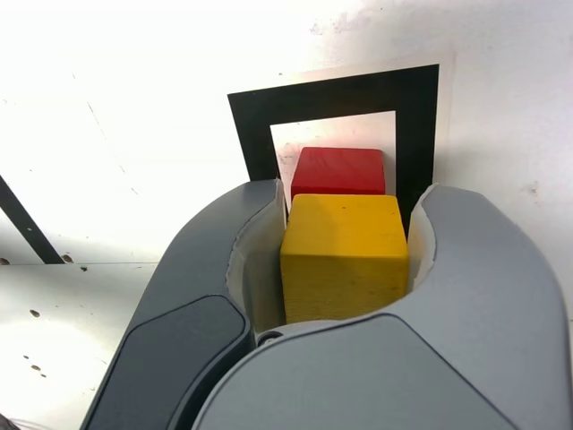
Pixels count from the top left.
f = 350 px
Q1. Estimate depth: the red cube seen at (x=338, y=170). Answer in a sentence.
A1. It's 6.3 inches away.

Q2. The spot at (x=87, y=177) further away than the spot at (x=112, y=343)? Return a boolean.
A2. false

Q3. Hey, which is nearer the camera, the spot at (x=317, y=236) or the spot at (x=435, y=43)? Answer in a sentence.
A3. The nearer one is the spot at (x=317, y=236).

Q4. So how far is the spot at (x=112, y=343) from the red cube seen at (x=338, y=170)? Answer in a sentence.
A4. I get 11.6 inches.

Q5. Can you tell how far the spot at (x=206, y=90) is from the camera? Tell me briefly.
A5. Maybe 6.8 inches.

Q6. What's the depth of the spot at (x=64, y=20) in this frame? Answer in a sentence.
A6. It's roughly 6.5 inches from the lens.

